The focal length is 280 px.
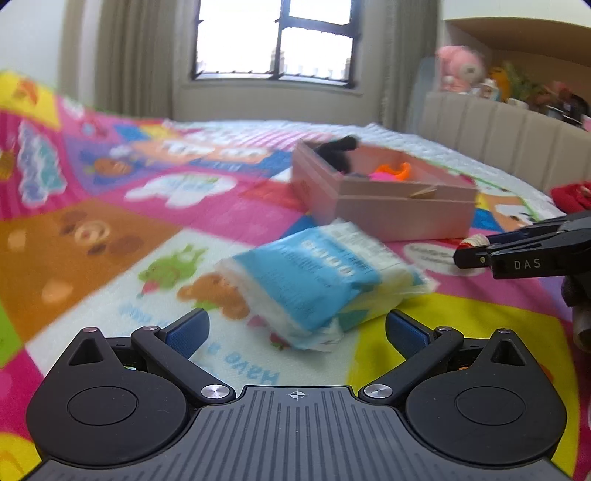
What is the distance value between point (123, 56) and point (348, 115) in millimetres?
1886

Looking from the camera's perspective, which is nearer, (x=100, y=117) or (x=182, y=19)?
(x=100, y=117)

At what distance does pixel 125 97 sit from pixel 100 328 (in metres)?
2.032

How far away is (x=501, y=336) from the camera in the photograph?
0.248ft

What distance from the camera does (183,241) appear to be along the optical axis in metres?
0.248

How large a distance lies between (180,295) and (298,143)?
27.1cm

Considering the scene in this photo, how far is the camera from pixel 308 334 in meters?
0.136

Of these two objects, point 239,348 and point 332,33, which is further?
point 332,33

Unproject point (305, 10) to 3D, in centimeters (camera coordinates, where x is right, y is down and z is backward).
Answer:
(6.8, -192.0, -167.8)

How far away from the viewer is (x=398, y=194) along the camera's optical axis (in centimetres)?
25.8

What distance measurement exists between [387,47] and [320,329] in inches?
101.26

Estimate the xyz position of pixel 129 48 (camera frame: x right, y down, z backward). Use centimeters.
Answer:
(-117.8, -137.8, -130.7)

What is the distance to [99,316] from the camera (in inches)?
6.01

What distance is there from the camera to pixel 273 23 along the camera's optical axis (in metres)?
1.679

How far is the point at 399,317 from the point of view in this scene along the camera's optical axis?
0.404 ft

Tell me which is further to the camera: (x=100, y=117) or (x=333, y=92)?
(x=333, y=92)

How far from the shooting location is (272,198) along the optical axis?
0.357 metres

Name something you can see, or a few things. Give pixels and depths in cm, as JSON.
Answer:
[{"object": "padded headboard", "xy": [498, 137], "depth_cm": 98.2}]
